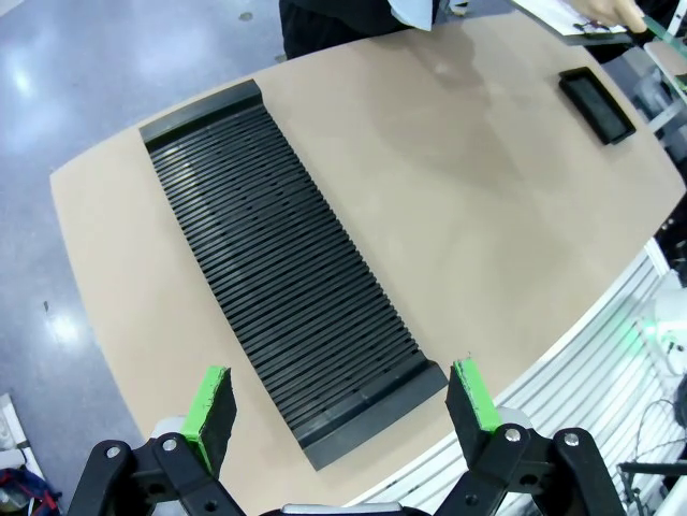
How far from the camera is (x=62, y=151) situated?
1316 millimetres

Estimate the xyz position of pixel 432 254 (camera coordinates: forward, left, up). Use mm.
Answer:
(517, -120, 13)

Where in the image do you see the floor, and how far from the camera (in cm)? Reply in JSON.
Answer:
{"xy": [43, 86], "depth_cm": 140.1}

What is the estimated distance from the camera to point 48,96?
1.390 metres

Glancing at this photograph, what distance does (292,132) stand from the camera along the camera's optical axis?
54.2 cm

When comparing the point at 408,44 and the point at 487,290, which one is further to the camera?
the point at 408,44

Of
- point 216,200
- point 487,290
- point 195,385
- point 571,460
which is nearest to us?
point 571,460

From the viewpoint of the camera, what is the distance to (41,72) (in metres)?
1.426

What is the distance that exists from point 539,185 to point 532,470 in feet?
1.974

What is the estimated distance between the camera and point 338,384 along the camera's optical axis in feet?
1.390

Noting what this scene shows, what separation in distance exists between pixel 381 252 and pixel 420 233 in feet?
0.207

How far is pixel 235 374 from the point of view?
0.427 meters

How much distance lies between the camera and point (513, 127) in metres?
0.619

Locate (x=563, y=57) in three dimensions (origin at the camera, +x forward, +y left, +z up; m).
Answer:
(0.729, -0.522, 0.490)

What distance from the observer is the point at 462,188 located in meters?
0.558

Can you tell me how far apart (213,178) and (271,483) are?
38.2 centimetres

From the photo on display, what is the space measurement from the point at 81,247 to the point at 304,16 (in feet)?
2.007

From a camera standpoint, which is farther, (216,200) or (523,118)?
(523,118)
